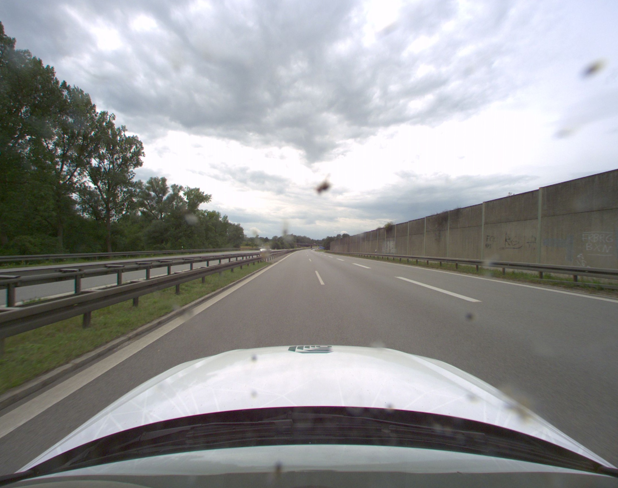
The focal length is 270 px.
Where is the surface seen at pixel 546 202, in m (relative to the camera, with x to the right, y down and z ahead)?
(11.01, -1.90, 12.50)

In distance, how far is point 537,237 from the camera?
12.9 meters

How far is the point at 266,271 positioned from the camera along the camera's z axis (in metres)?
17.1

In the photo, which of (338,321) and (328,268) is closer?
(338,321)

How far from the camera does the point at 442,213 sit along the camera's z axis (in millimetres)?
21828

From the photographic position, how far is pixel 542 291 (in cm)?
895

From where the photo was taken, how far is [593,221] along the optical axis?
10.4 m

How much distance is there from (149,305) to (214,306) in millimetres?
1492

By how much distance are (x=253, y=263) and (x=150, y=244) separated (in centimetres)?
6643

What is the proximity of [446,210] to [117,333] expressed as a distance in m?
22.7

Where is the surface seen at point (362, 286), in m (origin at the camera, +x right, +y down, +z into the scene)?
(2.07, 1.63, 10.36)

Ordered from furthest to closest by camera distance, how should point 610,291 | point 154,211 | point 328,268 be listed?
1. point 154,211
2. point 328,268
3. point 610,291

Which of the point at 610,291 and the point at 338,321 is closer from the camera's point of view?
the point at 338,321

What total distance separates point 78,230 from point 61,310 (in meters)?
62.9

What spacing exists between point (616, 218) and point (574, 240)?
170 centimetres

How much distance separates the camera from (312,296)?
27.4ft

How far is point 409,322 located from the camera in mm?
5341

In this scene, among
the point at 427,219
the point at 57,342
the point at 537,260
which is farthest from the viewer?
the point at 427,219

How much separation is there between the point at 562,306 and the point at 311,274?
1056 cm

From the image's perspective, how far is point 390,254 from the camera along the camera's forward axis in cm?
2911

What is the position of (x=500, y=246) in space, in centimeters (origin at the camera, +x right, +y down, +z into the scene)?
(1094, 12, 1533)

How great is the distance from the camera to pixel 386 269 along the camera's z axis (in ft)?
60.7

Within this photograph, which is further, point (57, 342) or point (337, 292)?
point (337, 292)
